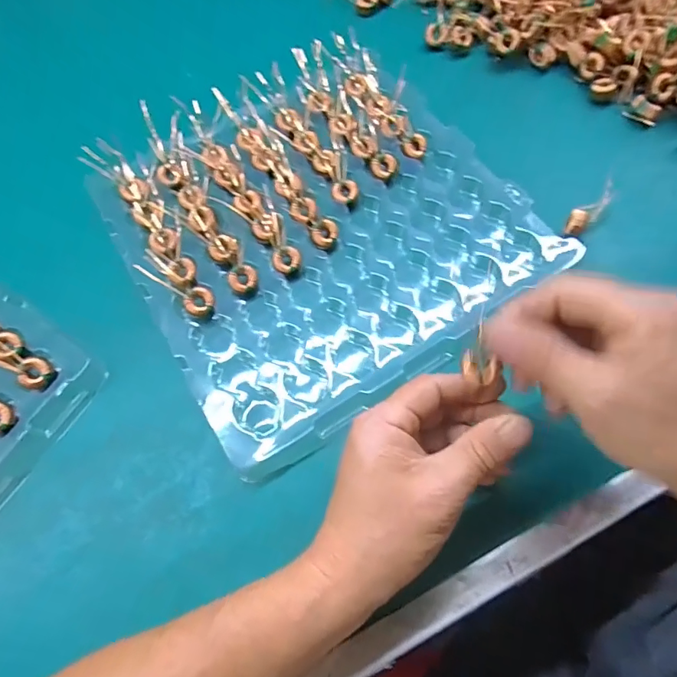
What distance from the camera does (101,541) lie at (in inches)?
11.78

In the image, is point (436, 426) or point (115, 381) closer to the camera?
point (436, 426)

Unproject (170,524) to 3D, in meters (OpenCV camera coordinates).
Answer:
(-0.107, 0.118, 0.297)

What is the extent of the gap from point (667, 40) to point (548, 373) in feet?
1.17

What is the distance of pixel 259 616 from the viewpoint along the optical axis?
0.22 metres

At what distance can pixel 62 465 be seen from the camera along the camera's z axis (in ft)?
1.03

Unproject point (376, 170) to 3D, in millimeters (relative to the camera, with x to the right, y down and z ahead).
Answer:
(31, -138, 386)

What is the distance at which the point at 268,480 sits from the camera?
0.986ft

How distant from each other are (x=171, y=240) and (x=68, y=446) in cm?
16.5

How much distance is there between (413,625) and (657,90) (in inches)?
17.74

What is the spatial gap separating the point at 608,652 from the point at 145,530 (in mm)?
349

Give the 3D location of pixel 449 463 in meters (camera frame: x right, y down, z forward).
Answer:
(0.056, 0.063, 0.237)

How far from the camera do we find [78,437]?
32.0 centimetres

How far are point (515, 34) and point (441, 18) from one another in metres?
0.08

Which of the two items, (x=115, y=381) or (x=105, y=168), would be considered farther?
(x=105, y=168)

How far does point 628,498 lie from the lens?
0.28 meters

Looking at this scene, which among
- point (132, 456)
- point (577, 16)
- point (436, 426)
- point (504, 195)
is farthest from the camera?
point (577, 16)

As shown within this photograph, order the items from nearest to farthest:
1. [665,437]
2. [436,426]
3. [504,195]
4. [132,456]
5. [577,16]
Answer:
1. [665,437]
2. [436,426]
3. [132,456]
4. [504,195]
5. [577,16]

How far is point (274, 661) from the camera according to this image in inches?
8.46

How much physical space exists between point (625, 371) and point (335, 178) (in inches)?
10.53

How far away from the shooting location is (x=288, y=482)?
30.4 centimetres

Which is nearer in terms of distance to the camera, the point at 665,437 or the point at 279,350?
the point at 665,437

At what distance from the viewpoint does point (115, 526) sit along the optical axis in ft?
0.99
